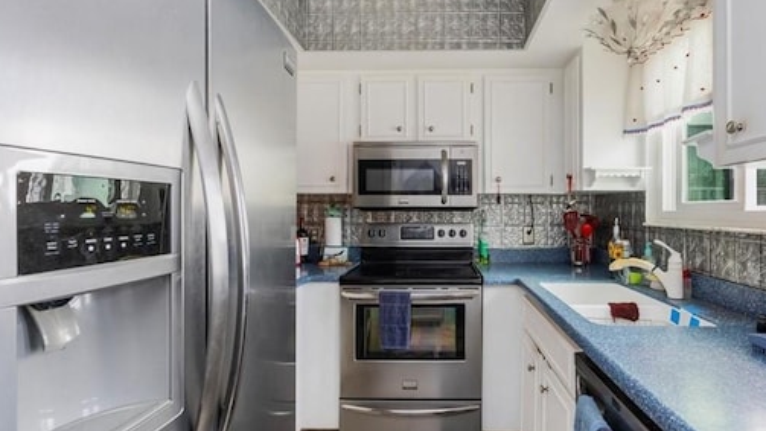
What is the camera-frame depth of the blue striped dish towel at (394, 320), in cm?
228.5
